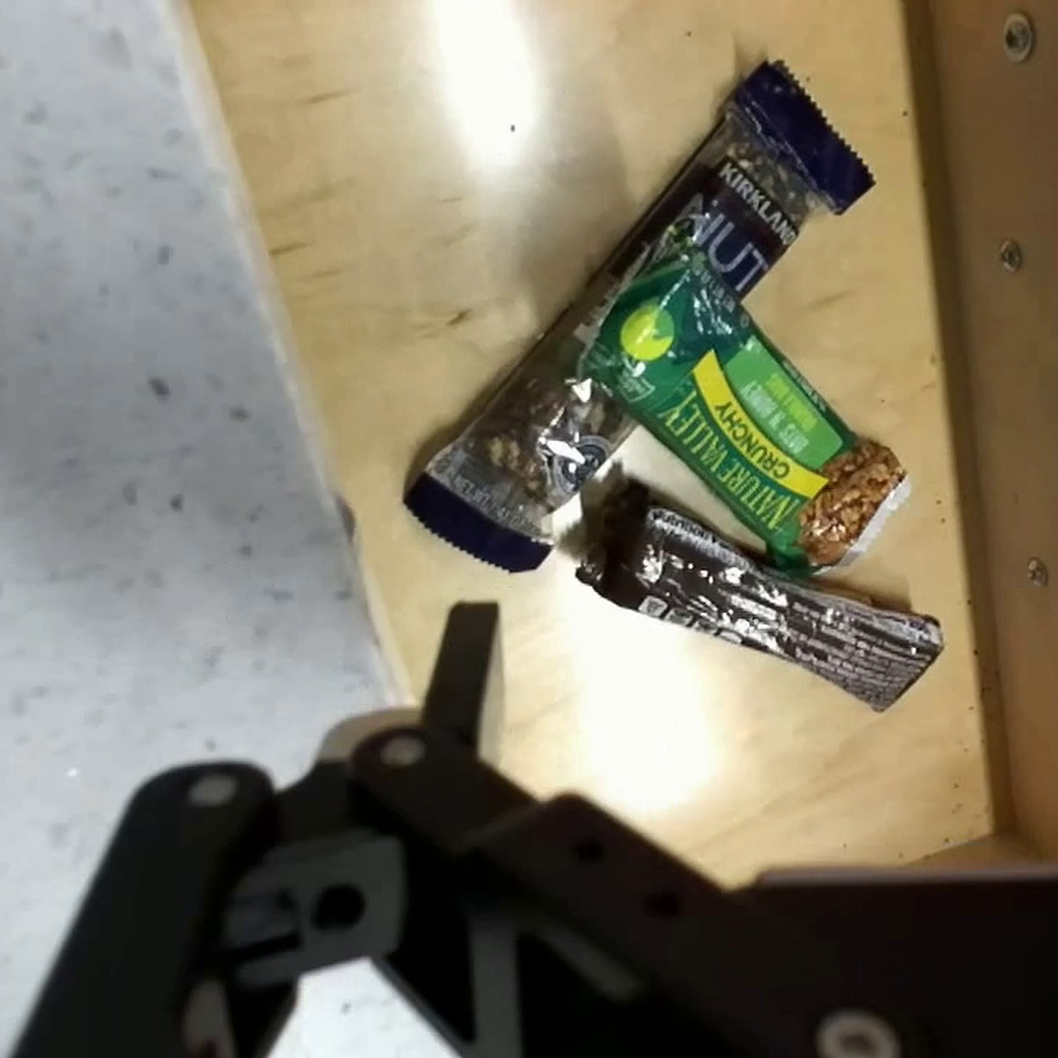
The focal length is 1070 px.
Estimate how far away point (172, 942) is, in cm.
8.5
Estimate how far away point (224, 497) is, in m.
0.154
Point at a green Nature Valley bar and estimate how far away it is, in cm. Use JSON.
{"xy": [735, 419], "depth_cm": 29.9}
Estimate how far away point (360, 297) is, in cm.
29.8
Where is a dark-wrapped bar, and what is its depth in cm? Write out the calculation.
Position in the image: (772, 610)
Opposite edges: (582, 522), (918, 678)
Size in pixels = sqrt((918 - 582)**2 + (678 - 522)**2) = 370 px
True size ~ 12.1 cm
Depth = focal length * true size / size in pixels = 1070 * 12.1 / 370 = 35.0 cm
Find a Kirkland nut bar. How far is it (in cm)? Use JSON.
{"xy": [537, 426], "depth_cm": 30.1}
